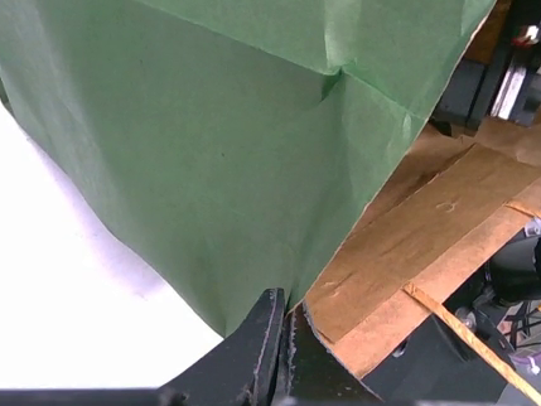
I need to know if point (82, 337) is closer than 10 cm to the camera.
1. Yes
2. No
2
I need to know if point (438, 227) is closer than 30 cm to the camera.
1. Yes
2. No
1
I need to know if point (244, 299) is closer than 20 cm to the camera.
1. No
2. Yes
2
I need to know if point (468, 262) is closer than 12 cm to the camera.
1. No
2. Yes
1
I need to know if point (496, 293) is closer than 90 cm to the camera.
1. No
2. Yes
2
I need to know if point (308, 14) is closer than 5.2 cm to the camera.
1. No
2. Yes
1
